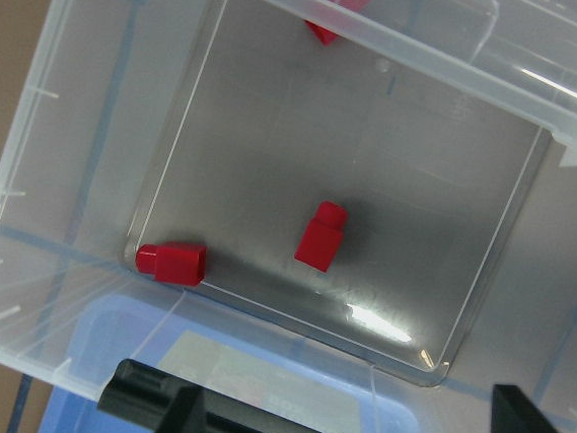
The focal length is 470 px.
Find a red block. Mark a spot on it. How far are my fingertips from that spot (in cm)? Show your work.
Where the fingertips would meet: at (350, 390), depth ≈ 16.0 cm
Red block: at (176, 263), depth ≈ 40.7 cm
Ahead = object depth − fingertip depth = 40.7 − 16.0 = 24.7 cm
Right of the fingertips ≈ -13.2 cm
Down from the fingertips ≈ -2.1 cm
Straight-line distance = √(ahead² + right² + down²) = √(24.7² + (-13.2)² + (-2.1)²) = 28.1 cm
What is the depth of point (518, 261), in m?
0.440
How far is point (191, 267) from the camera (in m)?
0.408
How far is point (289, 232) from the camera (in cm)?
43.9
